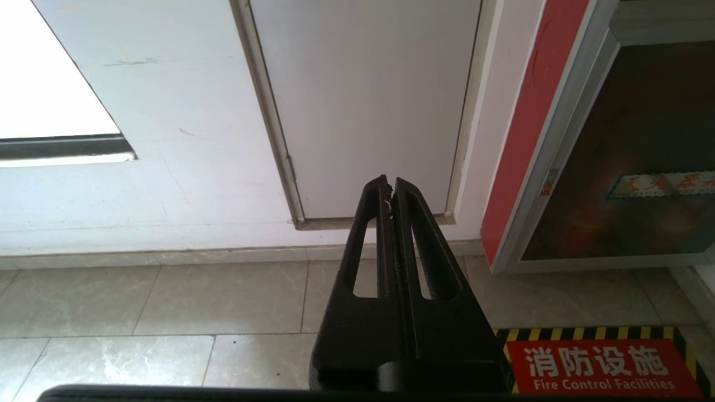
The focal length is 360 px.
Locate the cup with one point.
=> I can't tell, because I don't see any cup.
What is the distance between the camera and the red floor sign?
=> 1121 mm from the camera.
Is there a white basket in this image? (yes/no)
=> No.
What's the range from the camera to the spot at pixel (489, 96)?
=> It's about 927 mm away.
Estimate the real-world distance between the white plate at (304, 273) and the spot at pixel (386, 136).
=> I can't find the white plate in this picture.
